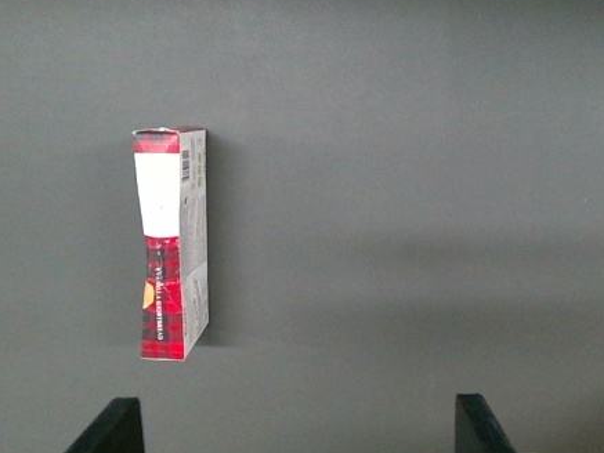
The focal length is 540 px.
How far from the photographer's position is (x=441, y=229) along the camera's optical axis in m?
0.541

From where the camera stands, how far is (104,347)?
58.5cm

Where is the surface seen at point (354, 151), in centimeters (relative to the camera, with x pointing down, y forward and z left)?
(-7.5, 53.1, -5.3)

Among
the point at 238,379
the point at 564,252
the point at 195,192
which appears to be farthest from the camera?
the point at 238,379

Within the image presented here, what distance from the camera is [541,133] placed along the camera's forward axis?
51.6 cm

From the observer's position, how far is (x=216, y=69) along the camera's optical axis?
52.0cm

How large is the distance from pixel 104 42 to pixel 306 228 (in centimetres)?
26.3

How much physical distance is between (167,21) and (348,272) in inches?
11.88

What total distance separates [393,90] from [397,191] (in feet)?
0.324

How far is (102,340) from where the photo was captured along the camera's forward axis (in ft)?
1.915

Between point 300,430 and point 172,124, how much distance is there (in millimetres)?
354

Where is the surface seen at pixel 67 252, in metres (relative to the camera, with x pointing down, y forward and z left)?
(0.026, 0.566, 0.241)

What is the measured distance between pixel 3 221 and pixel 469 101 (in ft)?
1.585

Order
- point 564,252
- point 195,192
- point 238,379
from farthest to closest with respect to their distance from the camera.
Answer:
point 238,379
point 564,252
point 195,192

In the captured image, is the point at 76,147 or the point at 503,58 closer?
the point at 503,58

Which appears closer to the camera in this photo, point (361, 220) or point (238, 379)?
point (361, 220)

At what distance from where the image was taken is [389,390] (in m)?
0.578

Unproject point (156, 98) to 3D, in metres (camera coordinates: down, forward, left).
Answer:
(-0.123, 0.527, 0.139)

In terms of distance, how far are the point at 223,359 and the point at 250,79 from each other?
29.4 centimetres

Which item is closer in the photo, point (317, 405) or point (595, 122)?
point (595, 122)

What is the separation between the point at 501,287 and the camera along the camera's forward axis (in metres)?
0.550

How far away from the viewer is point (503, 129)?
517 millimetres

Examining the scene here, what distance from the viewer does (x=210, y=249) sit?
1.837ft
